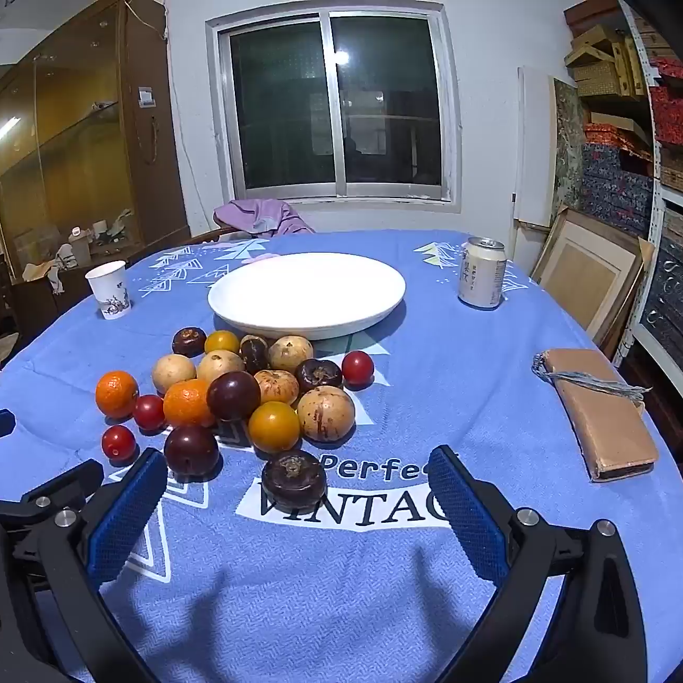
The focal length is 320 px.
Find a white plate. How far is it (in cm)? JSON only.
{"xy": [307, 295], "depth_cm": 45.2}
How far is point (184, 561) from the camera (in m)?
0.16
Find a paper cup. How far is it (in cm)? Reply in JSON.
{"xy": [106, 278], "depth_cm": 43.8}
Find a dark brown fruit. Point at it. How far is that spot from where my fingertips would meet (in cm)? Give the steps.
Where the fingertips would meet: pixel (302, 447), depth ≈ 12.9 cm
Dark brown fruit: pixel (292, 477), depth ≈ 19.4 cm
Forward = object depth - fingertip depth = 19.4 - 12.9 = 6.5 cm
Right of the fingertips ≈ -0.5 cm
Down from the fingertips ≈ 3.8 cm
Distance = √(forward² + right² + down²) = √(6.5² + (-0.5)² + 3.8²) = 7.5 cm
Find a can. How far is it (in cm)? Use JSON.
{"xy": [482, 261], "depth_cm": 36.1}
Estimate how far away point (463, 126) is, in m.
1.06
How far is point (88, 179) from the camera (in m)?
1.12
